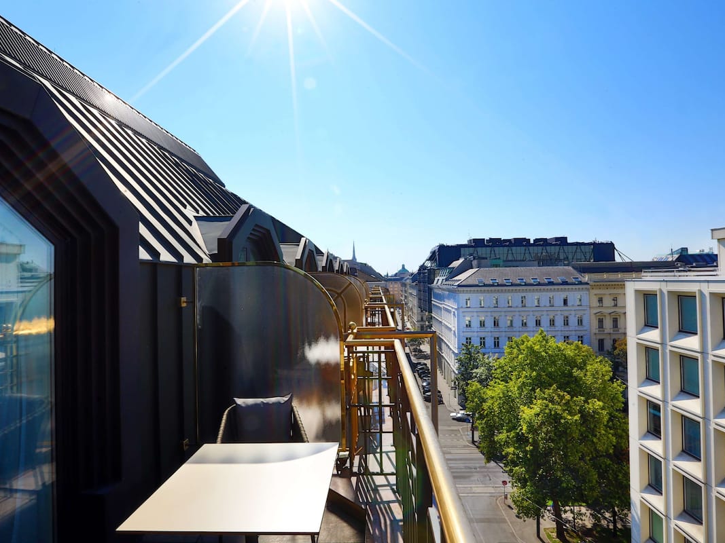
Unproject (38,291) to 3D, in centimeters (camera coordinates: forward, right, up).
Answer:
(315, -251, -16)

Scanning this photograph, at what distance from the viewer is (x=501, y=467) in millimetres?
32631

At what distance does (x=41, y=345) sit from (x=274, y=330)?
2536 millimetres

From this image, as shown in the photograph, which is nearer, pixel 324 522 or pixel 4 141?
pixel 4 141

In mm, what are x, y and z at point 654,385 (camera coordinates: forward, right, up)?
(19741, 13641, -5323)

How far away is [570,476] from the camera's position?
74.8ft

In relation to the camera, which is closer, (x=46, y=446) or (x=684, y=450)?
(x=46, y=446)

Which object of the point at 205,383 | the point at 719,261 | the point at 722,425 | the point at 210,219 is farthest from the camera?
the point at 719,261

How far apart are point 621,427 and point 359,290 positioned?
2351 cm

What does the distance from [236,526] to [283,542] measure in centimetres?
191

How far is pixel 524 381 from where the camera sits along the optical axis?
2677 cm

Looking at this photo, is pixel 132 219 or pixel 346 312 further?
pixel 346 312

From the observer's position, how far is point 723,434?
1588 cm

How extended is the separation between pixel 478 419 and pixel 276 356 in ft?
102

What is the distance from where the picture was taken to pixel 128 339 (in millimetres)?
3870

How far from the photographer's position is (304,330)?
556 cm

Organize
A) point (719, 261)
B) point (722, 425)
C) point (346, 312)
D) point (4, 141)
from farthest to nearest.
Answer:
point (719, 261)
point (722, 425)
point (346, 312)
point (4, 141)

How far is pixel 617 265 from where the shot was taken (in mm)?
57313

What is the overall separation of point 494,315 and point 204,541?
5011 cm

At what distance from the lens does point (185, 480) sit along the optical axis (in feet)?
8.94

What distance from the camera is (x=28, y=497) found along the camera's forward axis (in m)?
3.03

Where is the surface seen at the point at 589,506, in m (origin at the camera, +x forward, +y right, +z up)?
(27.03, 14.55, -15.13)

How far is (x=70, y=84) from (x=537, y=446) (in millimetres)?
25370
